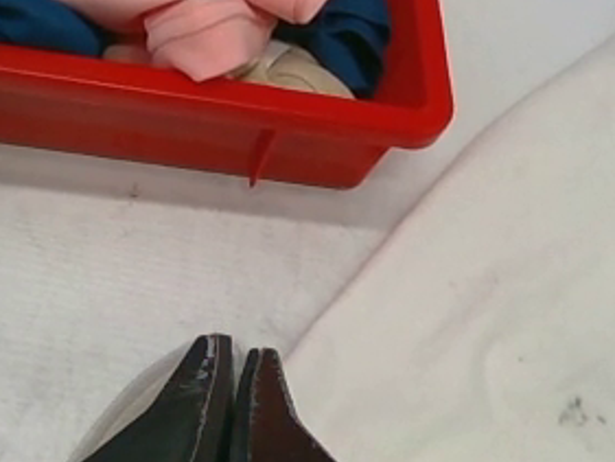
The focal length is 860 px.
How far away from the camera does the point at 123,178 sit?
0.402 metres

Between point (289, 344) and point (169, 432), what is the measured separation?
0.952 ft

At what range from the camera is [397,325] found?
1.333 ft

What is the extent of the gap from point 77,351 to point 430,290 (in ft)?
0.561

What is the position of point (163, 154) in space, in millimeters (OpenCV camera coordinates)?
(-67, -35, 400)

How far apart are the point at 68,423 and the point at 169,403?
247mm

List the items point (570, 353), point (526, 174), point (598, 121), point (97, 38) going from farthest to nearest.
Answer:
point (598, 121) → point (526, 174) → point (570, 353) → point (97, 38)

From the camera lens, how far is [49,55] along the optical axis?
32.7 cm

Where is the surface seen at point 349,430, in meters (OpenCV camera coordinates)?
(0.018, 0.087, 0.373)

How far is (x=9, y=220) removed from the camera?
1.226ft

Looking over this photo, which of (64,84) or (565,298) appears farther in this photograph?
(565,298)

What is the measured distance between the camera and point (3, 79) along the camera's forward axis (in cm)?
32.2

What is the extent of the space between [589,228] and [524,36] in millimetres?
134

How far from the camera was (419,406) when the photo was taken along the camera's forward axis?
0.390 meters

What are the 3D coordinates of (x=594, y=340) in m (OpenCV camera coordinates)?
(0.144, 0.056, 0.440)

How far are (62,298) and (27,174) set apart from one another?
64 mm

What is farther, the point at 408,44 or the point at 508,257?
the point at 508,257

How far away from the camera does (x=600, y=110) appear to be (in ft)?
1.694

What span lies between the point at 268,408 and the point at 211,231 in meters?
0.297

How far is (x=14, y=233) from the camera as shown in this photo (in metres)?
0.371

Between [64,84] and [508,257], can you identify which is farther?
[508,257]

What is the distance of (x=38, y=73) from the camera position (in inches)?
12.65

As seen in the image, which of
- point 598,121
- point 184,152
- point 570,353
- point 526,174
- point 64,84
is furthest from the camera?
point 598,121
